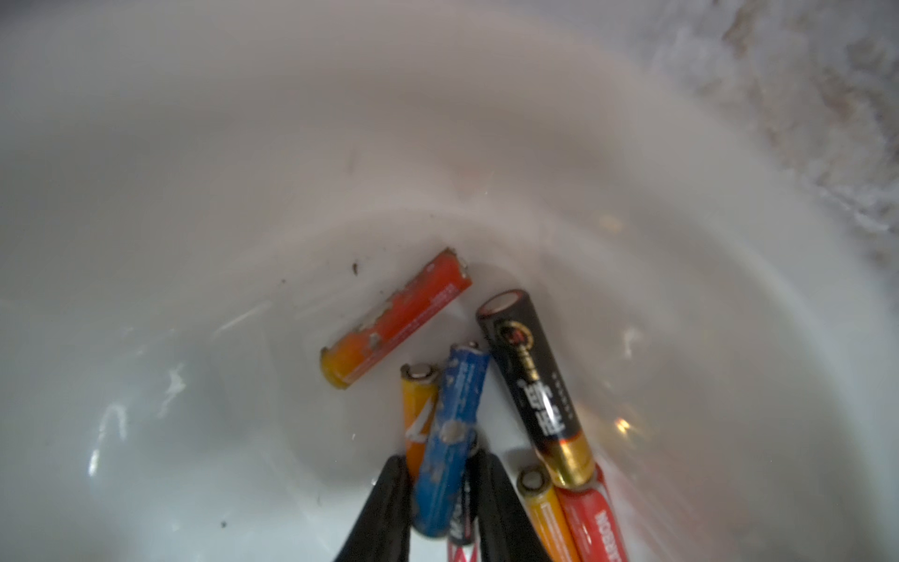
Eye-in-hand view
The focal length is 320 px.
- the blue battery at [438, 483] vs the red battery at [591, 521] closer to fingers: The blue battery.
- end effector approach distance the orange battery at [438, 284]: 0.010 metres.
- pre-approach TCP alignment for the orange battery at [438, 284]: Left by 0.002 metres, up by 0.054 metres.
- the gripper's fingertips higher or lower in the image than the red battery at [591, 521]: Higher.
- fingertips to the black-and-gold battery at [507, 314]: 0.051 metres.
